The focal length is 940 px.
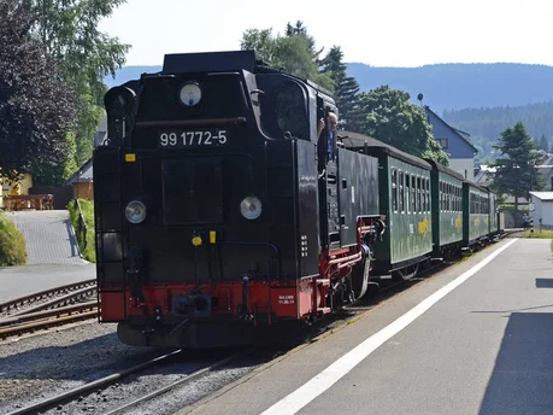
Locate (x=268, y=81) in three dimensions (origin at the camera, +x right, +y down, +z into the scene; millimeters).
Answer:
(-101, -1515, 11391)

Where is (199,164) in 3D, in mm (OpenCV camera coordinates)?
(-889, -494, 10942)

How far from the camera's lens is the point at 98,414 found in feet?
27.8

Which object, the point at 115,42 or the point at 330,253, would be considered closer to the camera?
the point at 330,253

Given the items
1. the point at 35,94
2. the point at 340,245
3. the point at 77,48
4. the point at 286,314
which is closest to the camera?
the point at 286,314

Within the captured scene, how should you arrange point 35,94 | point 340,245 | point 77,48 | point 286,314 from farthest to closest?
point 77,48 → point 35,94 → point 340,245 → point 286,314

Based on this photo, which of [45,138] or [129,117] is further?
[45,138]

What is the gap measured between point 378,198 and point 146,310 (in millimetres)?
6683

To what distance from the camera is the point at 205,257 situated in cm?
1098

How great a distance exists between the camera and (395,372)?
969 centimetres

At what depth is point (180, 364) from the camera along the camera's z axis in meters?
11.2

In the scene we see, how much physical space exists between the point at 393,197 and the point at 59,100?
20.1m

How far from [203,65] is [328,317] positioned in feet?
18.0

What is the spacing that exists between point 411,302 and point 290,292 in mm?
6919

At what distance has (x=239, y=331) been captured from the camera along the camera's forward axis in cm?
1097

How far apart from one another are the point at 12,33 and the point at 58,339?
22458 mm

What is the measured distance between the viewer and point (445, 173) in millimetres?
26867

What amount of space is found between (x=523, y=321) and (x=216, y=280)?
5414 millimetres

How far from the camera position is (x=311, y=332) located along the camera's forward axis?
44.4ft

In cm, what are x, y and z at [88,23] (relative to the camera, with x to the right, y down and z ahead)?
(-935, -914, 4739)

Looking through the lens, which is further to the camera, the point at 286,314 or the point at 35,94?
the point at 35,94

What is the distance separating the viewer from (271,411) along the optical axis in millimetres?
7912

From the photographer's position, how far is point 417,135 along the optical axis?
7820 centimetres
